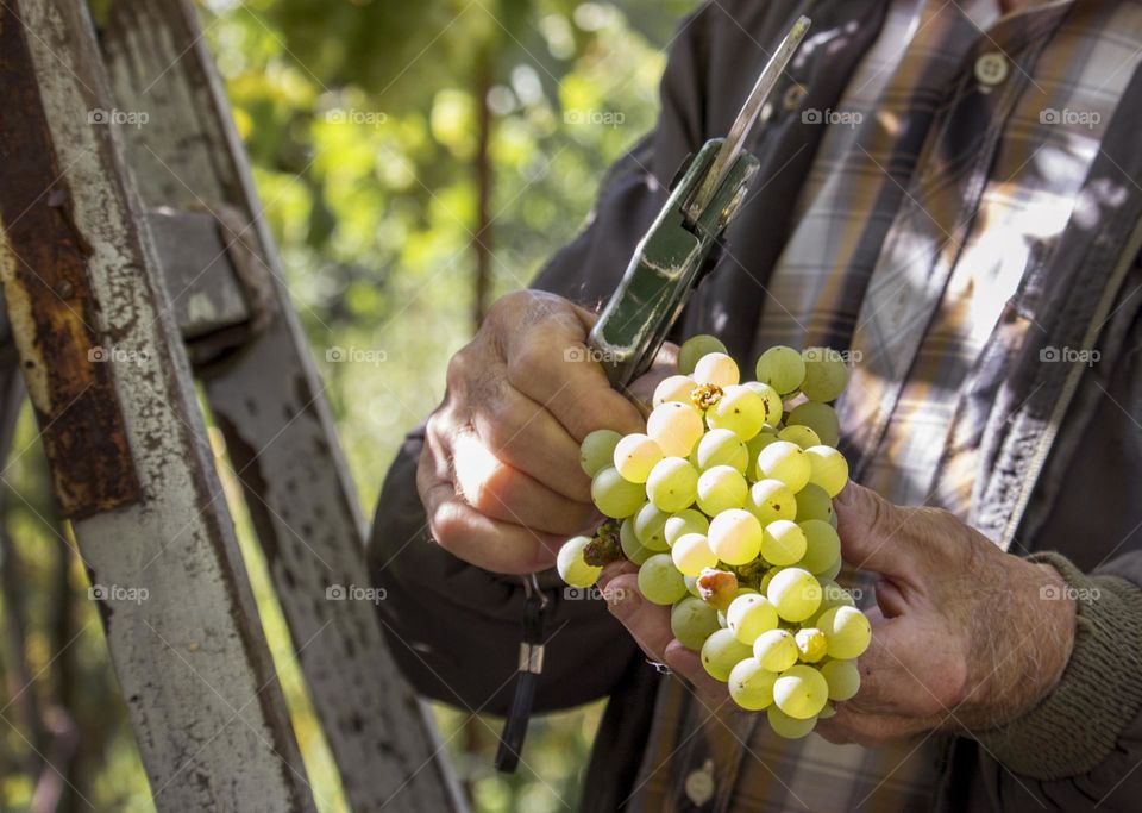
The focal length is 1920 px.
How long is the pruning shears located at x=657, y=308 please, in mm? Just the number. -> 289
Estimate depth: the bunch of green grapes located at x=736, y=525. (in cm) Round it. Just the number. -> 62
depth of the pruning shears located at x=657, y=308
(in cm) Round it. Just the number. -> 68
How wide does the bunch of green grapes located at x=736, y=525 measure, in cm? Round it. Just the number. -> 10
